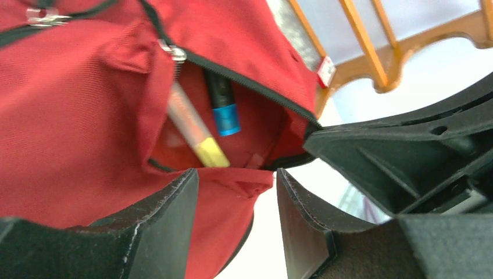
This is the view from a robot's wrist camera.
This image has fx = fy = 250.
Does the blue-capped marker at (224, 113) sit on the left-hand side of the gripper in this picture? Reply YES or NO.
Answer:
YES
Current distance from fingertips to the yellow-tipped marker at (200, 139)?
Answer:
11.0 centimeters
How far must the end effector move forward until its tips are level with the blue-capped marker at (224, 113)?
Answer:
12.1 centimeters
